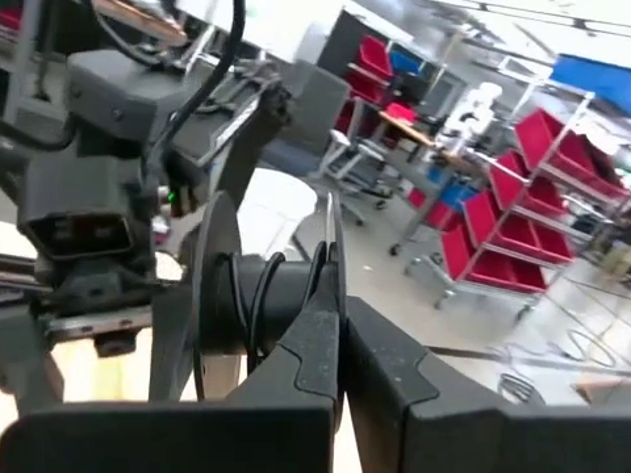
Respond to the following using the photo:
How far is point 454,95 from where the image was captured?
504.9 centimetres

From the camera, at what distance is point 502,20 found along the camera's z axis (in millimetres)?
4900

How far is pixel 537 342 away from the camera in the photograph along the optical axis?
3607 mm

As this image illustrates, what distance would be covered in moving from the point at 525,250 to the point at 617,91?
1.208 meters

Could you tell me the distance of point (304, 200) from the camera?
6.610 feet

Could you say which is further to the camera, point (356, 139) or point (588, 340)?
point (588, 340)

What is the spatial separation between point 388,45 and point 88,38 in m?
3.263

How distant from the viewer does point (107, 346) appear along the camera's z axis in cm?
24.6

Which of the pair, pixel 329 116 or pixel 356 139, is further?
pixel 356 139

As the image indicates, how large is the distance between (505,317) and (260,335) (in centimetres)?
402.8

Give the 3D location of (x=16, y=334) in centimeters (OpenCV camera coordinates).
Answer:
(-14.2, 4.6, 19.4)

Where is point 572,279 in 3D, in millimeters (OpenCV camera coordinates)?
(3229, 537, 5447)

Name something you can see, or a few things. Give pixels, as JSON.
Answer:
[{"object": "cord", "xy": [258, 302]}]

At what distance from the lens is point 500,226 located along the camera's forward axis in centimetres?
315.3

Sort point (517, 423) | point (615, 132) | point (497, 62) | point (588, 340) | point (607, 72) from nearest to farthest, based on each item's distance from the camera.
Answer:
point (517, 423) → point (607, 72) → point (615, 132) → point (588, 340) → point (497, 62)

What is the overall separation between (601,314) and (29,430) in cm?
589.3

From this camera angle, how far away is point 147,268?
0.238m

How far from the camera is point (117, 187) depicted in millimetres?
201
